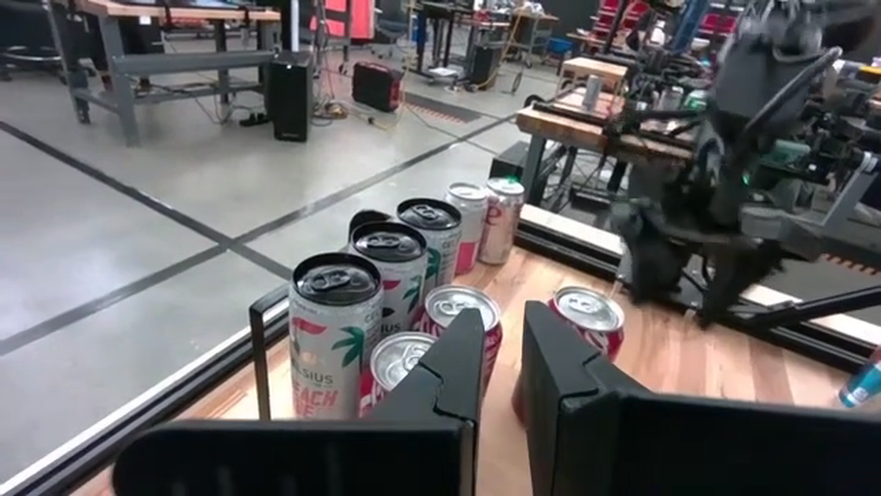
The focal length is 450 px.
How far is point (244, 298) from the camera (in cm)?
177.9
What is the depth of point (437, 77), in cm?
551.5
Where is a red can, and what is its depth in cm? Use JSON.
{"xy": [450, 298], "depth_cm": 32.6}
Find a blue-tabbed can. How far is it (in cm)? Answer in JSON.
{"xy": [855, 393], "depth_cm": 53.4}
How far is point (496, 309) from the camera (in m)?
0.319
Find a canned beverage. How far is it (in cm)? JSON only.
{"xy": [335, 309], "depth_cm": 25.1}
